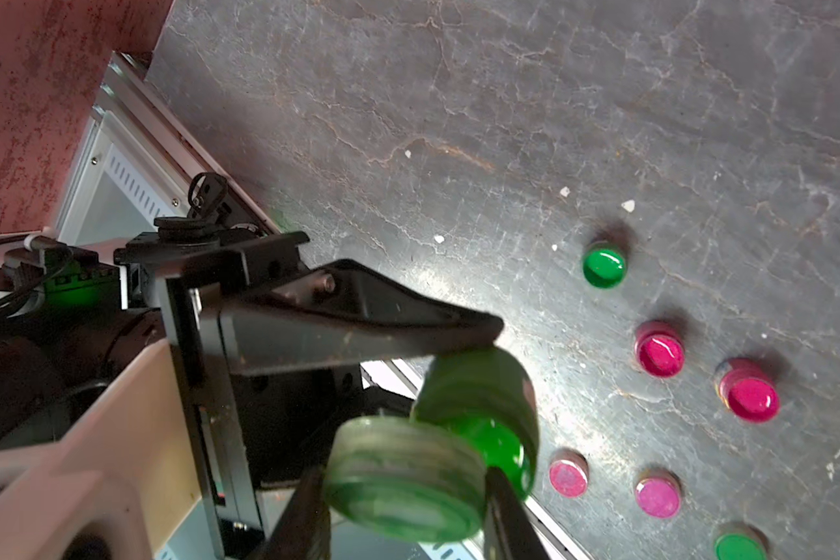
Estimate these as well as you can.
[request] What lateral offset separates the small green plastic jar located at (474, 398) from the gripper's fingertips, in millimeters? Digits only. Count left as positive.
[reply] -16
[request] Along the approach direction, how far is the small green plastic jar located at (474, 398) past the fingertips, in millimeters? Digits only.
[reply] 19
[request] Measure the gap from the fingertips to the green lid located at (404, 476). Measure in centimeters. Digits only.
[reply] 1.9
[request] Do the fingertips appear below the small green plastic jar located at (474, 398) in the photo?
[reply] yes
